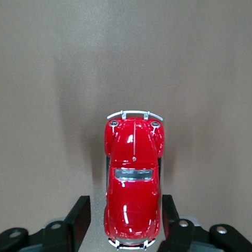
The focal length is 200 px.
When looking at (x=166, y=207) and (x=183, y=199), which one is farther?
(x=183, y=199)

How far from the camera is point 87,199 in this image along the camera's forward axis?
0.511ft

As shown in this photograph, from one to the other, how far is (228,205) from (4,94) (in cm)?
20.8

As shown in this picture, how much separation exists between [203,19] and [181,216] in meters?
0.157

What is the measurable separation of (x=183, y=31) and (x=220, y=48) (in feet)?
0.108

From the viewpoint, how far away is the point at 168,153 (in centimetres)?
16.7

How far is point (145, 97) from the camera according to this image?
0.162 metres

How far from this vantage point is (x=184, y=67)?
15.8cm

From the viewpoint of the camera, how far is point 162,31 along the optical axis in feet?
0.511

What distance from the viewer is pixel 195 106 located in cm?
16.2

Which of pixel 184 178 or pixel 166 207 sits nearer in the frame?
pixel 166 207

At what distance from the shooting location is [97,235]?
0.178m

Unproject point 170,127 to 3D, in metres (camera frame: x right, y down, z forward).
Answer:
(0.037, 0.001, 0.164)

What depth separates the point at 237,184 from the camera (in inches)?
6.63

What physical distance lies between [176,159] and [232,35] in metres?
0.108

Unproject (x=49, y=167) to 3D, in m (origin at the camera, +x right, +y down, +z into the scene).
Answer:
(-0.063, 0.035, 0.172)
